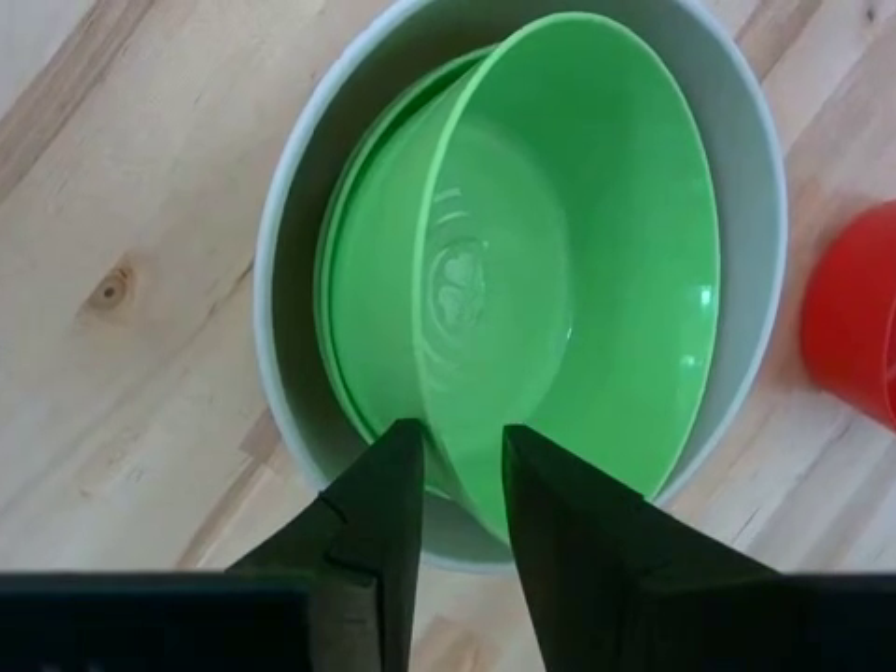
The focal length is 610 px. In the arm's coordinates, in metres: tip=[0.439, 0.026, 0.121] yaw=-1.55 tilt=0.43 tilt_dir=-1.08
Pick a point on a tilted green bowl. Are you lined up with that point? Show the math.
Tilted green bowl: pixel (553, 318)
Spot straight below the gripper: (323, 354)
Error right in the picture ≈ 0.055 m
Error up in the picture ≈ 0.016 m
Picture right, in the arm's axes = (cos(yaw), sin(yaw)) = (cos(-1.55), sin(-1.55)) = (0.021, -1.000)
Picture up, in the arm's axes = (-sin(yaw), cos(yaw)) = (1.000, 0.021)
Move = error right × picture right + error up × picture up = 0.055 × (0.021, -1.000) + 0.016 × (1.000, 0.021) = (0.017, -0.055) m
New position = tip + move = (0.439, 0.026) + (0.017, -0.055) = (0.456, -0.029) m
Length of the move = √(0.017² + (-0.055)²) = 0.058 m
Lined up (within 0.02 m)? 0.058 ≥ 0.02, so no
